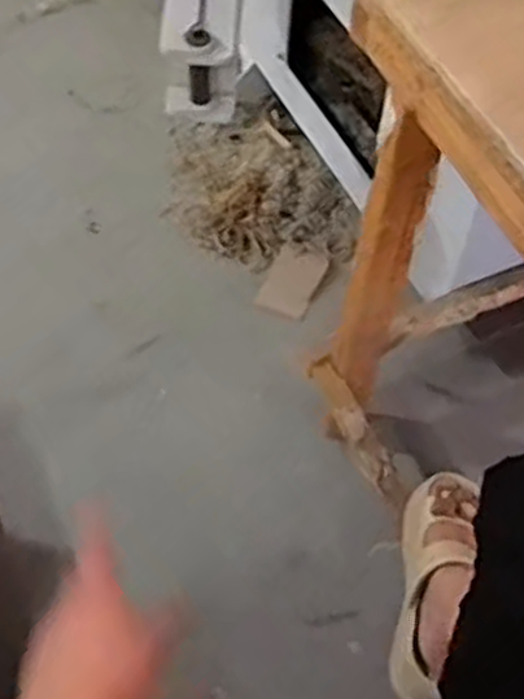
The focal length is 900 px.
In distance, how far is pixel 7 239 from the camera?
5.017 ft

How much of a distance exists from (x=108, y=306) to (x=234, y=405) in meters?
0.25

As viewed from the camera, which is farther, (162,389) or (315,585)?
(162,389)

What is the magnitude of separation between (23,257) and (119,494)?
0.51 meters

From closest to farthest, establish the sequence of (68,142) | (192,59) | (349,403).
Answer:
1. (192,59)
2. (349,403)
3. (68,142)

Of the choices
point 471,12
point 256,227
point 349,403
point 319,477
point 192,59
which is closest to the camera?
point 471,12

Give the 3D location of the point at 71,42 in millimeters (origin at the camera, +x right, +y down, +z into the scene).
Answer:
(-371, -598, 1718)

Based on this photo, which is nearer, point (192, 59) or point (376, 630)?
point (192, 59)

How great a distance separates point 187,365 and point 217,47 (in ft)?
1.70

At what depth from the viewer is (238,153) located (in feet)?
5.26

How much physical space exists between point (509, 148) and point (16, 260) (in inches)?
43.68

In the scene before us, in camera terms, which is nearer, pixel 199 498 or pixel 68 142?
pixel 199 498

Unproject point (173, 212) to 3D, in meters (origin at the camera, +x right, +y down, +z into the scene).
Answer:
(-0.149, -0.230, 1.501)

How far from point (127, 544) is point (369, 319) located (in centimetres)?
41.4

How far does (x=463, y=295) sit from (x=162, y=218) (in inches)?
21.30

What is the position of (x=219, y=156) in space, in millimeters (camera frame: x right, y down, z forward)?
(-76, -347, 1600)

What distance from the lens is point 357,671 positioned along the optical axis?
3.706ft

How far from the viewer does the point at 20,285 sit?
149.8 centimetres

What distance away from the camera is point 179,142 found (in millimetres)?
1593

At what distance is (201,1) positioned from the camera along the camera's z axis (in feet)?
3.29

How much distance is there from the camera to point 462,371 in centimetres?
136.4

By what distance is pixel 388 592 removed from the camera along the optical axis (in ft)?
3.94

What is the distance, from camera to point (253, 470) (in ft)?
4.15
